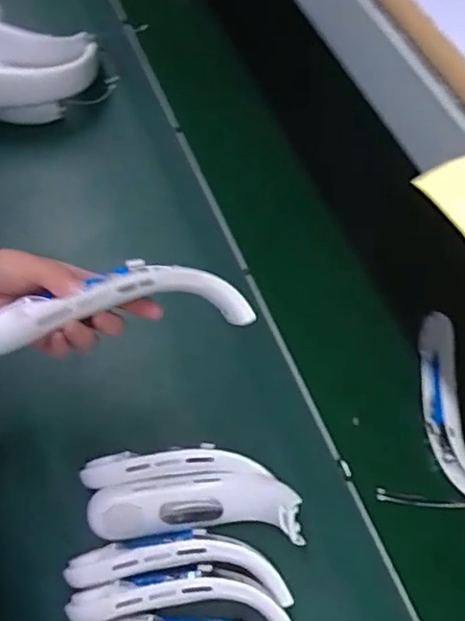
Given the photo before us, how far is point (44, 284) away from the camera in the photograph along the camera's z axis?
397mm

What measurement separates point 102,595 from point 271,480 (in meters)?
0.18

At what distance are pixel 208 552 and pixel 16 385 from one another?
11.28 inches

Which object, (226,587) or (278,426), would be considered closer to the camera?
(226,587)

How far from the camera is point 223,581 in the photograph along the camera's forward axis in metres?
0.52

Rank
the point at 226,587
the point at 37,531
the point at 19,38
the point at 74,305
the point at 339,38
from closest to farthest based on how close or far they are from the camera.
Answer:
the point at 339,38, the point at 74,305, the point at 226,587, the point at 37,531, the point at 19,38

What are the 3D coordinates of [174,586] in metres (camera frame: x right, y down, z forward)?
(-0.051, 0.239, 0.521)

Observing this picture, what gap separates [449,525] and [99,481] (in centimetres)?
34.2

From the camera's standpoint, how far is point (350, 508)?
606 millimetres

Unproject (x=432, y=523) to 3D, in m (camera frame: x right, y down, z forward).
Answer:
(0.195, 0.207, 0.597)

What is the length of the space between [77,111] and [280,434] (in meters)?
0.51

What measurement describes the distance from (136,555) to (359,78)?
1.434 feet

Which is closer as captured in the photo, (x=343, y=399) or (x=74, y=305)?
(x=74, y=305)

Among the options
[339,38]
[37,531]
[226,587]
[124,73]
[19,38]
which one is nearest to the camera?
[339,38]

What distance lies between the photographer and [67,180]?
2.543 feet

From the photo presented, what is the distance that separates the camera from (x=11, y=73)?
0.69 meters

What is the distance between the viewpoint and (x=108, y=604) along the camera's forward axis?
514 millimetres

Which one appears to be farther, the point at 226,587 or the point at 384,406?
the point at 384,406

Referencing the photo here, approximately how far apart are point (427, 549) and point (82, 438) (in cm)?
36.9

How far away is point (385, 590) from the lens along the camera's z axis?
1.878ft

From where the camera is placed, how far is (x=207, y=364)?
2.116 ft

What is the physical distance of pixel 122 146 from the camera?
2.590ft

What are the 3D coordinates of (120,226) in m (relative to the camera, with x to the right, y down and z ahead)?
(-0.149, -0.112, 0.752)
